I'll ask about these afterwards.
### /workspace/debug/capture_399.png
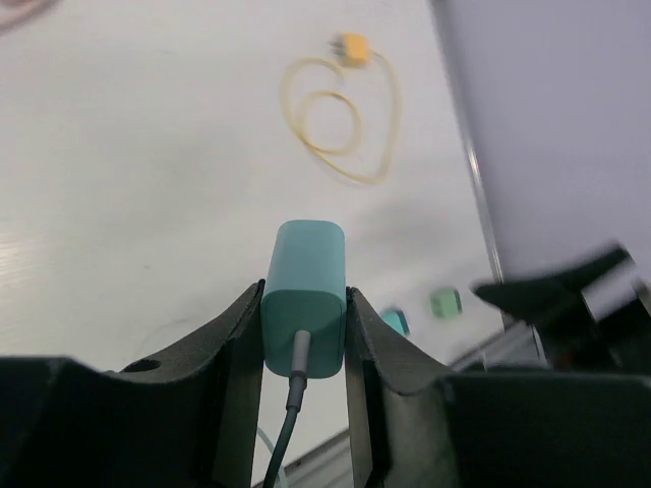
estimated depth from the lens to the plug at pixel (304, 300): 127 mm
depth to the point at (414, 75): 704 mm
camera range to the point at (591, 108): 649 mm
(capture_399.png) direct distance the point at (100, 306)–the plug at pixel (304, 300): 351 mm
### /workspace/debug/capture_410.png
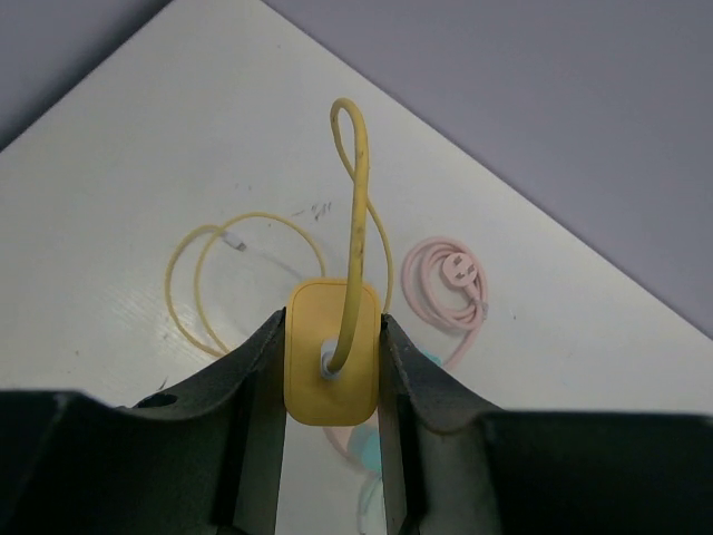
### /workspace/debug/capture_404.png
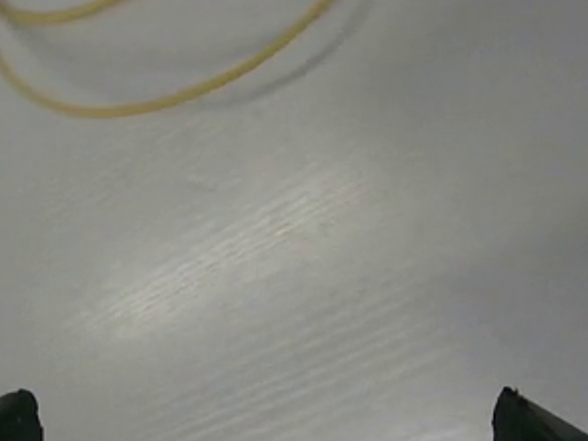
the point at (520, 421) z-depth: 128 mm
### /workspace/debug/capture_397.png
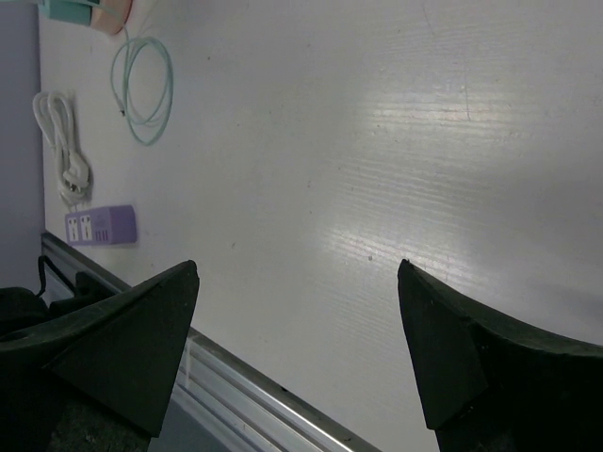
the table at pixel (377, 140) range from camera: 246 mm
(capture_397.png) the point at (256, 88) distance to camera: 313 mm
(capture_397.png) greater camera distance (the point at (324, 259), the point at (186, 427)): the point at (186, 427)
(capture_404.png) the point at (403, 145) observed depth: 259 mm
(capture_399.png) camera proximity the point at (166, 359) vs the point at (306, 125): the point at (166, 359)
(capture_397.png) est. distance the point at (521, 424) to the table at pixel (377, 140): 204 mm
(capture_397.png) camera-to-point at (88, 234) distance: 495 mm
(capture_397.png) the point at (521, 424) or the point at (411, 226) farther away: the point at (411, 226)
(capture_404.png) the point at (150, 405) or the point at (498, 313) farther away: the point at (150, 405)
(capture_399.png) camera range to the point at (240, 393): 41 mm
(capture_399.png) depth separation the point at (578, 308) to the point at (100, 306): 61 mm
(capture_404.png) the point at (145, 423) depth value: 302 mm
